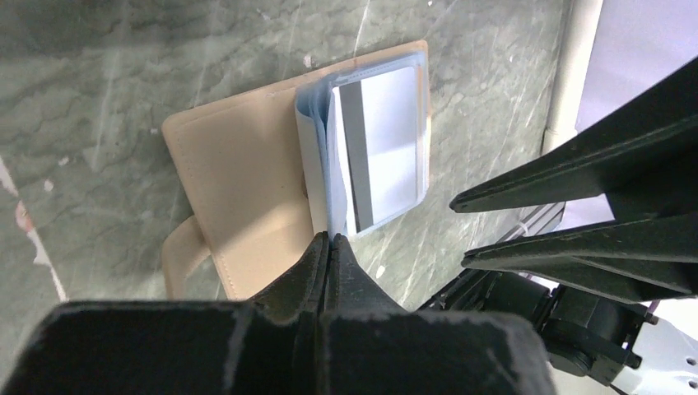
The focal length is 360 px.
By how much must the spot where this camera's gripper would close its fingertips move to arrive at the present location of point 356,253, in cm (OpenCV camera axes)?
(1.2, 1.9, 8.9)

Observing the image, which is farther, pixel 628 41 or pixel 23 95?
pixel 628 41

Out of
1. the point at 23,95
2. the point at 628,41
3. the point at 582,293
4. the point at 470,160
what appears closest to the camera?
the point at 23,95

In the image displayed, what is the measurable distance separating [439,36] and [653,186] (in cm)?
14.7

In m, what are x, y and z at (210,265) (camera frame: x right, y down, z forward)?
(-0.063, 0.030, 0.163)

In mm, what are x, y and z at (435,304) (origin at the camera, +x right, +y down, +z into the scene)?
(87, 104, 354)

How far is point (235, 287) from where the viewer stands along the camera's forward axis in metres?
0.172

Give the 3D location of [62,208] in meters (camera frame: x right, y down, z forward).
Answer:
(-0.095, 0.003, 0.117)

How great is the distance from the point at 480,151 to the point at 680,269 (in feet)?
0.673

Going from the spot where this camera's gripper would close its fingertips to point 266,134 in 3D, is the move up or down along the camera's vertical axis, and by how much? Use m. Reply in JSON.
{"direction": "up", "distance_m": 0.046}

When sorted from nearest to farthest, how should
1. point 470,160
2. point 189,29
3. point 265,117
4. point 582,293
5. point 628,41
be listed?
point 189,29 → point 265,117 → point 470,160 → point 582,293 → point 628,41

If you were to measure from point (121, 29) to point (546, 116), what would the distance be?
0.436 meters

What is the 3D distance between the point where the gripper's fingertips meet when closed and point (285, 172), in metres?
0.043

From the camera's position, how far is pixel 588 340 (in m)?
0.326

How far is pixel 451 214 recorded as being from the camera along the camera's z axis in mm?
320

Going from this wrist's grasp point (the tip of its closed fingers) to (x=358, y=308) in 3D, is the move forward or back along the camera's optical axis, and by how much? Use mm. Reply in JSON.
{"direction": "back", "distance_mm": 73}

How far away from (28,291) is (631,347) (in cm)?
42.5

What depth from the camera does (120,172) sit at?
0.412 feet

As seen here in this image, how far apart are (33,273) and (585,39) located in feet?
1.535

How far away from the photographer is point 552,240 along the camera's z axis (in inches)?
4.89

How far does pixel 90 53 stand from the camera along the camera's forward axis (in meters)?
0.110

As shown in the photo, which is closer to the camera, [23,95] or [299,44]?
[23,95]

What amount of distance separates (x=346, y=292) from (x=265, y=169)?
93 mm

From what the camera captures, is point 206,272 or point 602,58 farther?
point 602,58

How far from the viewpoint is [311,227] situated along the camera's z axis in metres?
0.187

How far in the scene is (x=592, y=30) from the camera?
1.177ft

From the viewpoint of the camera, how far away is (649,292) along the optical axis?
144 mm
